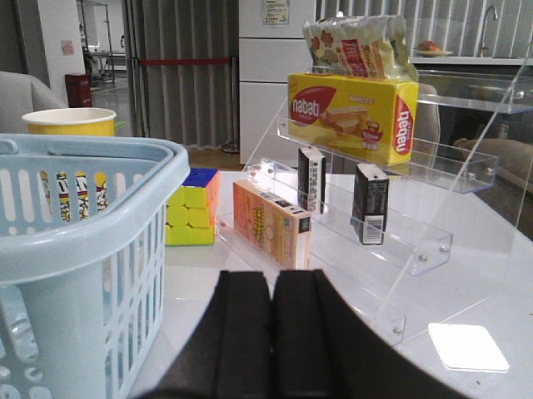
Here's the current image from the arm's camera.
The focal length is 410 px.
**In which direction, left or right, would the nabati box located at (354, 116) travel across the frame if it were taken away from the middle?**
right

**Suppose the tissue located at (371, 202) is to be moved into the puzzle cube located at (192, 209)'s column of the photo. Is the needed shift toward the left?**
yes

**If a robot misplaced the puzzle cube located at (192, 209) onto the similar dark packet located at (310, 178)'s location, which direction in the image fixes it, left or right?**
left

